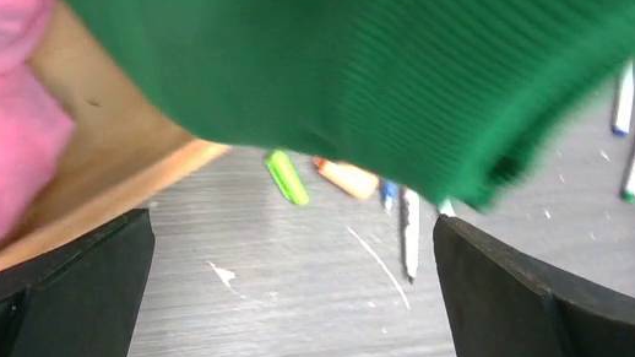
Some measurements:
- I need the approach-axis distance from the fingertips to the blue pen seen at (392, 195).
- 13.1 centimetres.
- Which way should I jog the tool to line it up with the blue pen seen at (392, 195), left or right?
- From what I can see, right.
